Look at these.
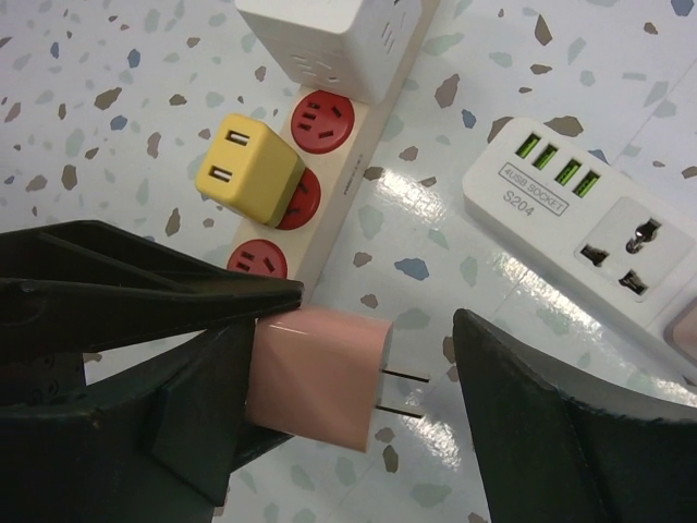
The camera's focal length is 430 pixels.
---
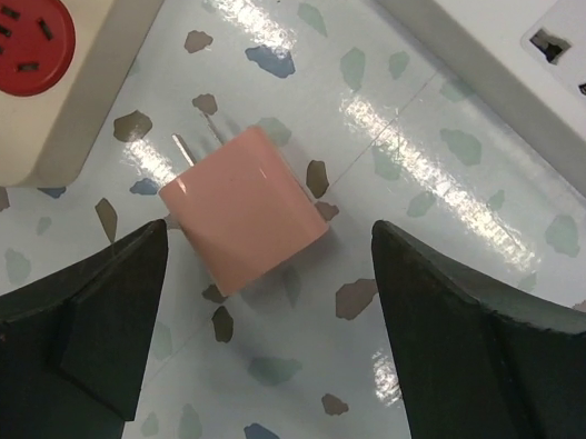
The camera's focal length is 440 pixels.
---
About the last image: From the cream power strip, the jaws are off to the right as seen in the photo.
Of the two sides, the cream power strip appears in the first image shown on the right.
